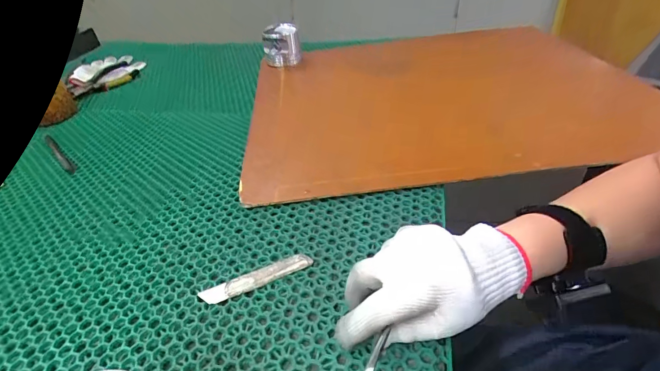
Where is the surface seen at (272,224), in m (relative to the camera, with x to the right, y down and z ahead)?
(-0.063, 0.043, 0.372)

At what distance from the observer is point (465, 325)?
0.252m

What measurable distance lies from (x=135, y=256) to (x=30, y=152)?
1.085ft

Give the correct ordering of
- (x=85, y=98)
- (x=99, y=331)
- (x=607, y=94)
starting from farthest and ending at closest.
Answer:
(x=607, y=94)
(x=85, y=98)
(x=99, y=331)

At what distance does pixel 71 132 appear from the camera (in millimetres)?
561

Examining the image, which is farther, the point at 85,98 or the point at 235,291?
the point at 85,98

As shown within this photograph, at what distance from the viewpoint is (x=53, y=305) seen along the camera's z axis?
1.040 ft

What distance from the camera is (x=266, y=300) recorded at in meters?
0.304

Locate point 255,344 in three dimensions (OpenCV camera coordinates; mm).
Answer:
(-61, 129, 276)

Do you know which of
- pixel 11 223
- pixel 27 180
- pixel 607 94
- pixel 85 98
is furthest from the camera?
pixel 607 94

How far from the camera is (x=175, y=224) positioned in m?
0.385

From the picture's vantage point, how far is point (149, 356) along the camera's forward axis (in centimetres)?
27.4

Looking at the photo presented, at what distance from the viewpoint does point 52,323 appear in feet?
0.994

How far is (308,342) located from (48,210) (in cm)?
37.4

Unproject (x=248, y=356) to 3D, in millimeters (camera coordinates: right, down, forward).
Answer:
(-65, 135, 269)

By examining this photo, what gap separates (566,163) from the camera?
808 millimetres

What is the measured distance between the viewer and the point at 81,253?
14.30 inches

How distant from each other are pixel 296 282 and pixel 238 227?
103mm

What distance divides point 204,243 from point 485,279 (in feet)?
0.887

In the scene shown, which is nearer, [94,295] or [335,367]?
[335,367]

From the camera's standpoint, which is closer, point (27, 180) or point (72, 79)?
point (27, 180)

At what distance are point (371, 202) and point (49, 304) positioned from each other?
1.084 feet

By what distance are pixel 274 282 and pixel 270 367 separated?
75mm
